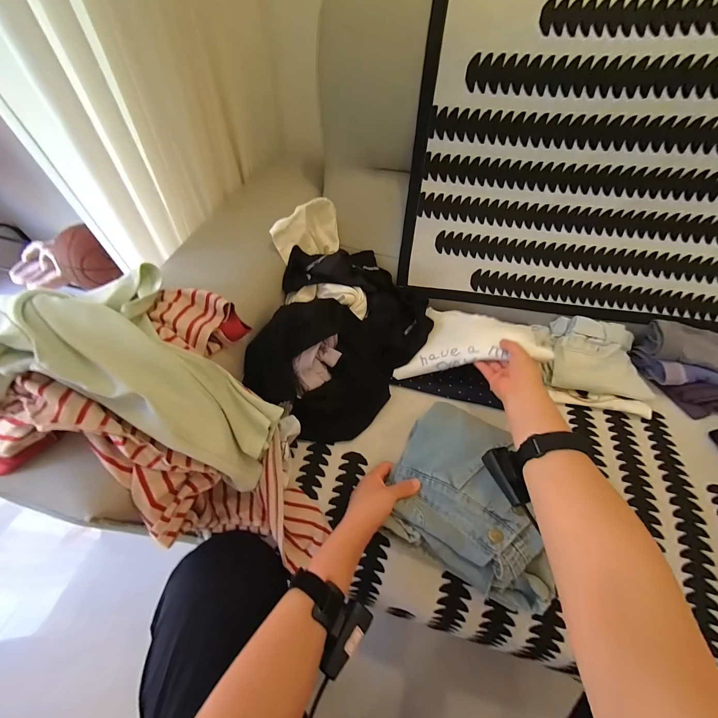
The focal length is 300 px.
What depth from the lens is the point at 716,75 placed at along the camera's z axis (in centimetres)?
42.4

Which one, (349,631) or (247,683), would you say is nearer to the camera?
(247,683)

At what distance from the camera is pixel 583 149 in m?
0.508

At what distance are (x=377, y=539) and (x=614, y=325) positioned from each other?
0.598 m

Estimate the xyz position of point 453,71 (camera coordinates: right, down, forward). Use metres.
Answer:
(0.151, -0.458, 0.483)

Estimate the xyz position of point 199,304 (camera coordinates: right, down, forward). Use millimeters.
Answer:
(-227, -78, 432)

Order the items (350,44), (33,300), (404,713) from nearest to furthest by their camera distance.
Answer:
(33,300)
(350,44)
(404,713)

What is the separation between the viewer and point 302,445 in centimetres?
51.5

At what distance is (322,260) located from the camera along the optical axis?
573 millimetres

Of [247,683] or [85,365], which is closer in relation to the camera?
[247,683]

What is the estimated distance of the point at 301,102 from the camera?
2.511ft

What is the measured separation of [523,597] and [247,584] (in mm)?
373

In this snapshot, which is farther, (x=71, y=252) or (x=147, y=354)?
(x=71, y=252)

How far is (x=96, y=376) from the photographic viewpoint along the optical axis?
1.040ft

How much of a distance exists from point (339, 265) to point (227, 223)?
27.9 centimetres

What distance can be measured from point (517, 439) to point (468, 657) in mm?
619

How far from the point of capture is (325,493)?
1.561 ft

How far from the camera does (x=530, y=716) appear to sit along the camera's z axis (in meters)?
0.584

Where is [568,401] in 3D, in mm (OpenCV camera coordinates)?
(373, 76, 539)

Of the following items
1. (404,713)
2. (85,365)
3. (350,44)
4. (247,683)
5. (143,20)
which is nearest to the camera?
(247,683)

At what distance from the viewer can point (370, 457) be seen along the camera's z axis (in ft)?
1.646

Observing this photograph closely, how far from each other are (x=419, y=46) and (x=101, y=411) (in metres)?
0.689

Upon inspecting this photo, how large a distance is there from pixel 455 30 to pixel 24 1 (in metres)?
0.532
